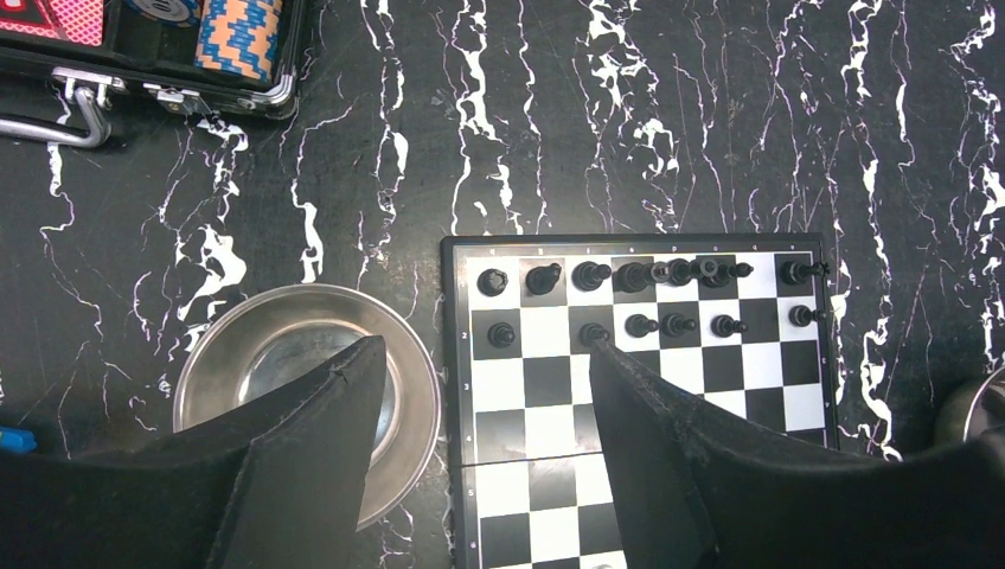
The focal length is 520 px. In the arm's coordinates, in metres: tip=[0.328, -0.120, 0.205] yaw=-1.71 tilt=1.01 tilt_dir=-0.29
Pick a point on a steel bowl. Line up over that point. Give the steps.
Steel bowl: at (294, 325)
Where the gripper would land: (425, 348)
Gap right in the picture: about -0.079 m
Gap up in the picture: about 0.013 m
Picture right, in the arm's axes = (cos(yaw), sin(yaw)) = (cos(-1.71), sin(-1.71)) = (-0.139, -0.990)
Picture up, in the arm's axes = (-sin(yaw), cos(yaw)) = (0.990, -0.139)
Move = gap right * picture right + gap up * picture up = -0.079 * (-0.139, -0.990) + 0.013 * (0.990, -0.139) = (0.024, 0.076) m
Goal = tip + move = (0.328, -0.120) + (0.024, 0.076) = (0.352, -0.044) m
Distance to move = sqrt(0.024^2 + 0.076^2) = 0.080 m
Lined up already (within 0.02 m)? 0.080 >= 0.02, so no
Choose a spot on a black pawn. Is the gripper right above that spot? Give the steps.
Black pawn: at (640, 325)
Where the gripper would land: (425, 348)
Gap right in the picture: about 0.136 m
Gap up in the picture: about 0.015 m
Picture right, in the arm's axes = (cos(yaw), sin(yaw)) = (cos(-1.71), sin(-1.71)) = (-0.139, -0.990)
Picture up, in the arm's axes = (-sin(yaw), cos(yaw)) = (0.990, -0.139)
Move = gap right * picture right + gap up * picture up = 0.136 * (-0.139, -0.990) + 0.015 * (0.990, -0.139) = (-0.004, -0.137) m
Goal = tip + move = (0.328, -0.120) + (-0.004, -0.137) = (0.324, -0.257) m
Distance to move = sqrt((-0.004)^2 + (-0.137)^2) = 0.137 m
Lined up (within 0.02 m)? 0.137 >= 0.02, so no
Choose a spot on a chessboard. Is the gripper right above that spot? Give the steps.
Chessboard: at (706, 302)
Where the gripper would land: (425, 348)
Gap right in the picture: about 0.191 m
Gap up in the picture: about 0.031 m
Picture right, in the arm's axes = (cos(yaw), sin(yaw)) = (cos(-1.71), sin(-1.71)) = (-0.139, -0.990)
Picture up, in the arm's axes = (-sin(yaw), cos(yaw)) = (0.990, -0.139)
Move = gap right * picture right + gap up * picture up = 0.191 * (-0.139, -0.990) + 0.031 * (0.990, -0.139) = (0.004, -0.193) m
Goal = tip + move = (0.328, -0.120) + (0.004, -0.193) = (0.332, -0.313) m
Distance to move = sqrt(0.004^2 + (-0.193)^2) = 0.193 m
Lined up (within 0.02 m)? 0.193 >= 0.02, so no
